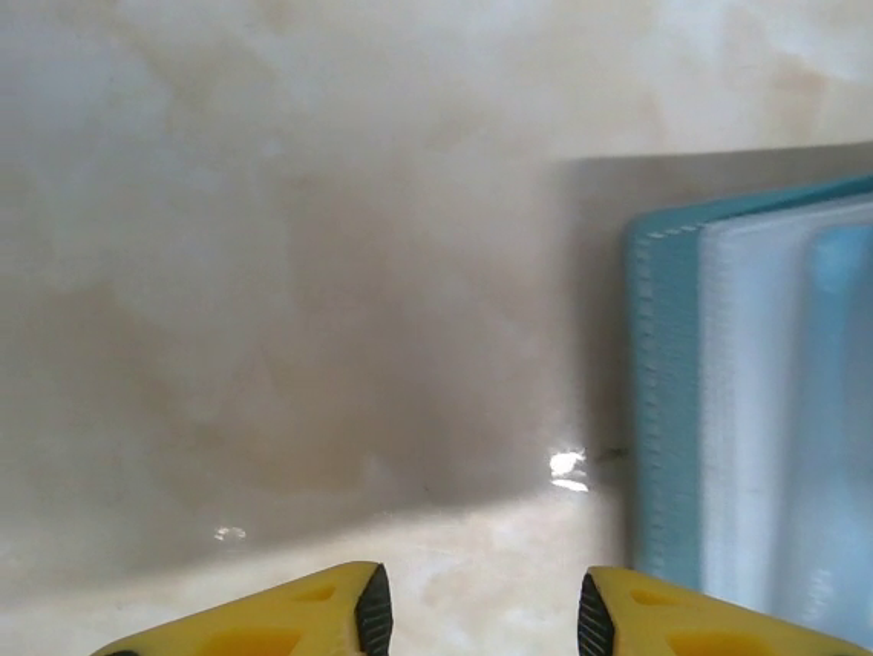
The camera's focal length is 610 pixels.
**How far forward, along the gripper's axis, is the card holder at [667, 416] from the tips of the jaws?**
24 mm

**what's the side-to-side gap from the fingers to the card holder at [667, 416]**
right 32 mm

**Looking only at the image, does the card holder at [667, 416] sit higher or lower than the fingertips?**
higher

